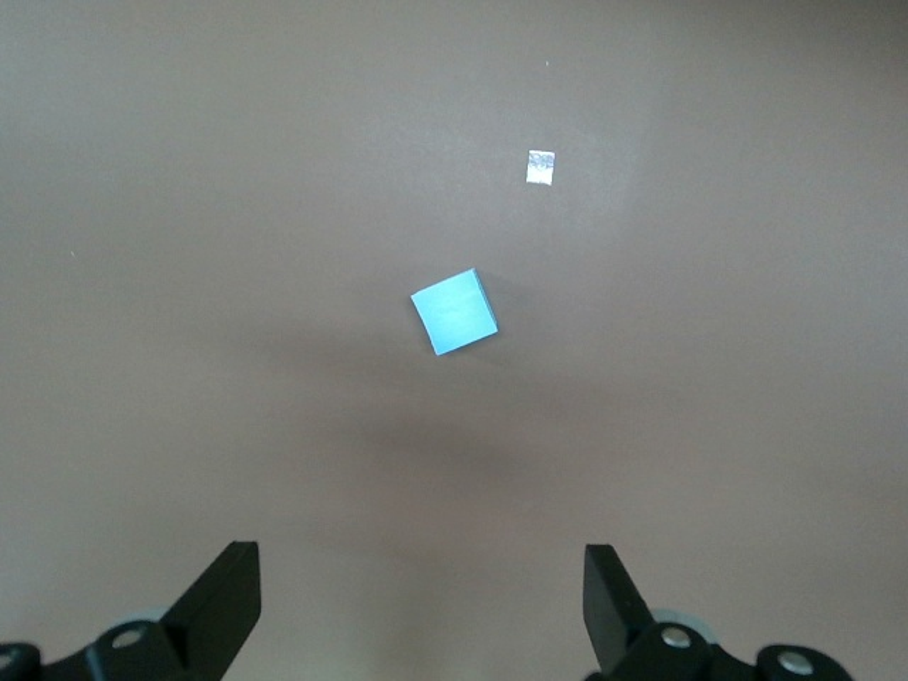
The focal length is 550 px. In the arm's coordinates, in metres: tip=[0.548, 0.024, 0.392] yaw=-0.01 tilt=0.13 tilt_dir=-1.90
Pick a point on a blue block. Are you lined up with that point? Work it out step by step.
Blue block: at (456, 311)
Spot straight below the gripper: (461, 336)
Offset right in the image ≈ -0.005 m
Offset up in the image ≈ 0.023 m
Image right, in the arm's axes = (cos(yaw), sin(yaw)) = (cos(-0.01), sin(-0.01)) = (1.000, -0.010)
Image up, in the arm's axes = (-sin(yaw), cos(yaw)) = (0.010, 1.000)
Move = offset right × image right + offset up × image up = -0.005 × (1.000, -0.010) + 0.023 × (0.010, 1.000) = (-0.005, 0.023) m
Target = tip + move = (0.548, 0.024) + (-0.005, 0.023) = (0.543, 0.047) m
Distance to move = √((-0.005)² + 0.023²) = 0.024 m
Lined up (within 0.02 m)? 0.024 ≥ 0.02, so no
